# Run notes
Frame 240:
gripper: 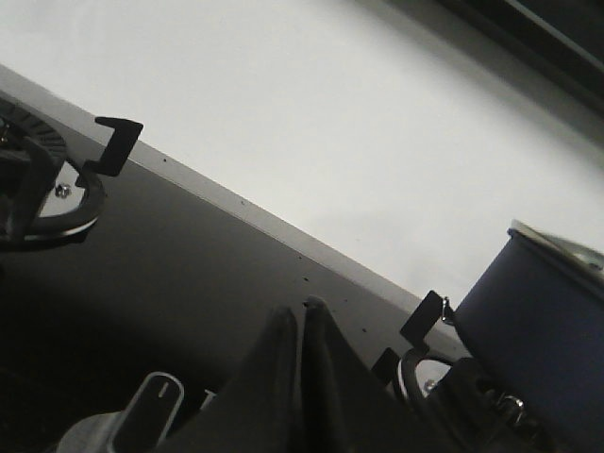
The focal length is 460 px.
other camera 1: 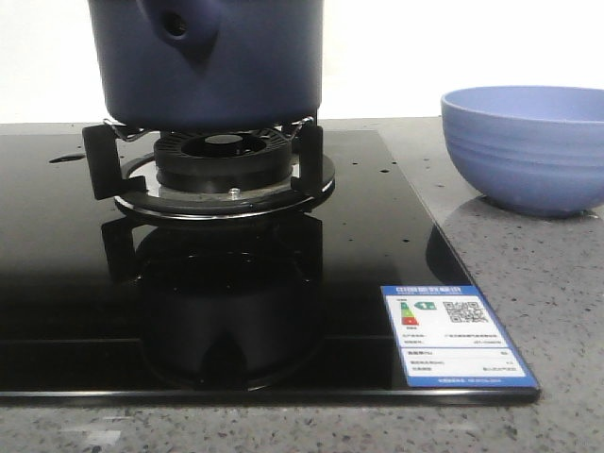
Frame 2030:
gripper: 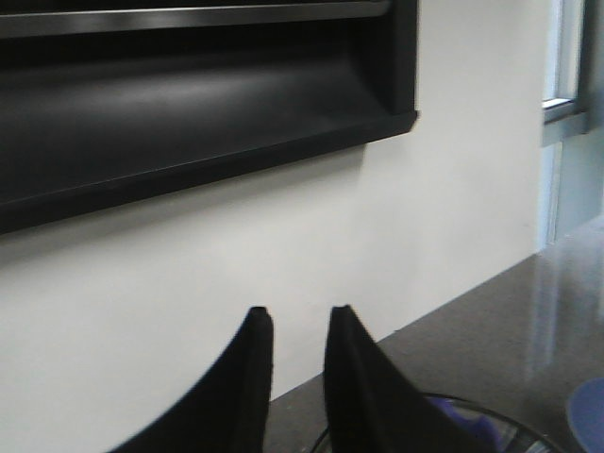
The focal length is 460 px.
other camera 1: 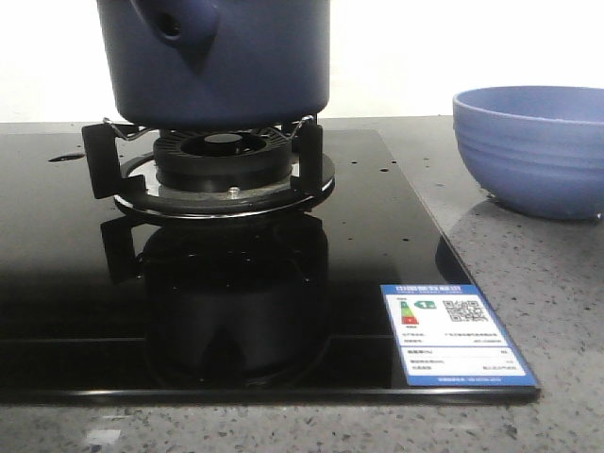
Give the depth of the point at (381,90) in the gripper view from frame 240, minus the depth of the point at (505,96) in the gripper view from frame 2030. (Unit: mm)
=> -140 mm
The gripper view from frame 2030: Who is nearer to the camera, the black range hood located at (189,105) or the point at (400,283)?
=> The black range hood located at (189,105)
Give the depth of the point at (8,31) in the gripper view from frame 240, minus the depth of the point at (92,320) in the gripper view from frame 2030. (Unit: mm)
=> 107 mm
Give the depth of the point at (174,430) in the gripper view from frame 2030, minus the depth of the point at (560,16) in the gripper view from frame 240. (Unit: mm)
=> -408 mm
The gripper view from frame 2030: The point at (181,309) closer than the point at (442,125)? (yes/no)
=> Yes
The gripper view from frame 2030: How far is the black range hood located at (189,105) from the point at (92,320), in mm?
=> 204 mm
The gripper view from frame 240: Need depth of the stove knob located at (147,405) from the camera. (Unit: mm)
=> 121 mm
